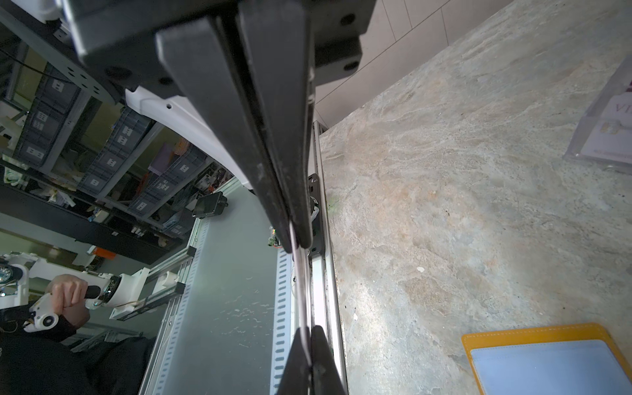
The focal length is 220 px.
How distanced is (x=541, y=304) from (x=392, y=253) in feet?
0.515

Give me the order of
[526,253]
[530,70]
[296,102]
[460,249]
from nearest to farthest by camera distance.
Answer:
[296,102]
[526,253]
[460,249]
[530,70]

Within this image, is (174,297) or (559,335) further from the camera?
(174,297)

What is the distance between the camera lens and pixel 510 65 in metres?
0.360

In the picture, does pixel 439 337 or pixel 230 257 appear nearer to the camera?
pixel 439 337

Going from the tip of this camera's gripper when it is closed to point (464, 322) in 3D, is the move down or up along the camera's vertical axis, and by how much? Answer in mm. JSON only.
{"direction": "down", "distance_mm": 64}

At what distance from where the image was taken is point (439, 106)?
1.341 feet

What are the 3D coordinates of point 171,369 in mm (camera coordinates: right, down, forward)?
(-314, 345, 523)

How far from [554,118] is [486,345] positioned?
0.283 m

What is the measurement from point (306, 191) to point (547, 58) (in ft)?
1.574

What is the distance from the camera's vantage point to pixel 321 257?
1.350 feet

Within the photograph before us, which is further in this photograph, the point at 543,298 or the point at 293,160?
the point at 543,298

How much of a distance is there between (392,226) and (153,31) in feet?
1.155

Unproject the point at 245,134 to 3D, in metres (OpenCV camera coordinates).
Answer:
(-0.019, -0.023, 0.070)

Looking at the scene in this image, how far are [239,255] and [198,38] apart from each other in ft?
1.808

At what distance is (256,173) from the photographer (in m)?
0.076

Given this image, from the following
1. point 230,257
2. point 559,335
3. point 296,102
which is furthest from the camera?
point 230,257

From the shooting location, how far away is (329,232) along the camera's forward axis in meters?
0.430

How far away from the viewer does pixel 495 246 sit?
0.858 feet

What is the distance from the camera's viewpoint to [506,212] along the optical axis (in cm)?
27.0

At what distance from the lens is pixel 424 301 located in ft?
0.920

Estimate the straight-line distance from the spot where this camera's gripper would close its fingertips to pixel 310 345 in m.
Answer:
0.018

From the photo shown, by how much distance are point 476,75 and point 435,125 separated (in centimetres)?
10.7

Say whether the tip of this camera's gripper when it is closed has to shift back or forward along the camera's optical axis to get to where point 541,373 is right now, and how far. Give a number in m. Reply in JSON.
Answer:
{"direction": "forward", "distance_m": 0.098}

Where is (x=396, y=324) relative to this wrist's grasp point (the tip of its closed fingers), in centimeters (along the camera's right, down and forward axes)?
(12.0, 8.4, 19.3)

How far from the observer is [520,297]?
0.229 meters

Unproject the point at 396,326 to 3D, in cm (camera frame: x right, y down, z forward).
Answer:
(11.9, 13.7, 28.6)
